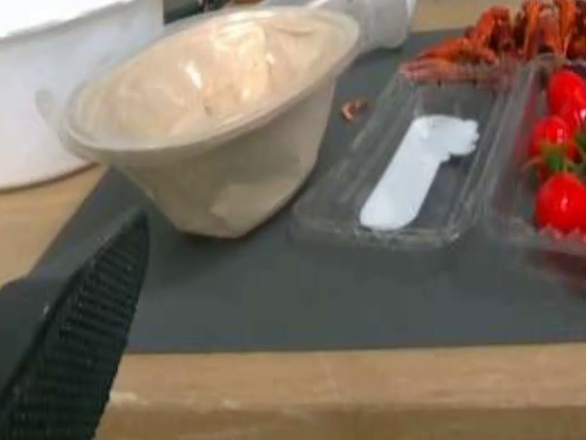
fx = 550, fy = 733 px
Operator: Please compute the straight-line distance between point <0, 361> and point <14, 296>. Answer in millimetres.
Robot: 14 mm
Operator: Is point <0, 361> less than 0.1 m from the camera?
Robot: Yes
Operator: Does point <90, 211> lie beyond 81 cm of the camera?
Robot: No
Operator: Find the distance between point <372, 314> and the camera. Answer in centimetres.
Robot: 25.4 cm
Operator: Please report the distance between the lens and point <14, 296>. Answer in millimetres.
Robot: 92 mm
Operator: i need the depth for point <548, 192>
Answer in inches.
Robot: 10.1 in
